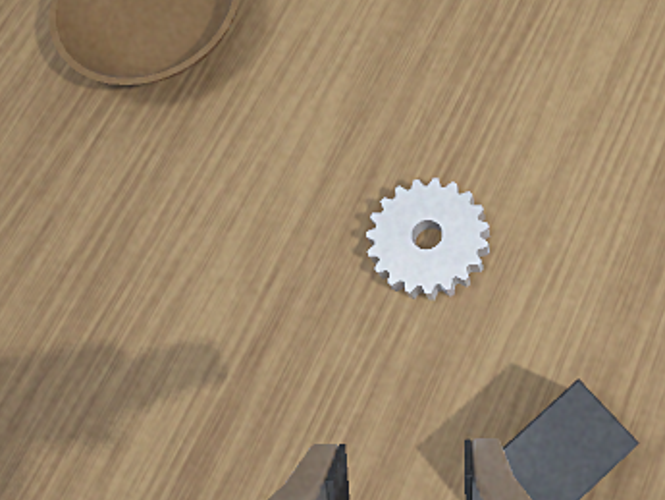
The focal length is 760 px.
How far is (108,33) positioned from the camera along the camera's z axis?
0.36m

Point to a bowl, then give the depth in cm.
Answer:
(145, 2), 36.2 cm

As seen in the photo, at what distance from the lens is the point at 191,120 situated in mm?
339

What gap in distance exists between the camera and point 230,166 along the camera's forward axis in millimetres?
326

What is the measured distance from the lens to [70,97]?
35.9 centimetres

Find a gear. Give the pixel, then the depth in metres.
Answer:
[417, 219], 0.286 metres

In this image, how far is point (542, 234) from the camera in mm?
280

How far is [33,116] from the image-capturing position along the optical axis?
361mm

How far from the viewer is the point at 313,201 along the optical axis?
31.0cm

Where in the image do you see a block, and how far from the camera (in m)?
(567, 450), 0.226 m

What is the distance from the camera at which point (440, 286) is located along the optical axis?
278mm
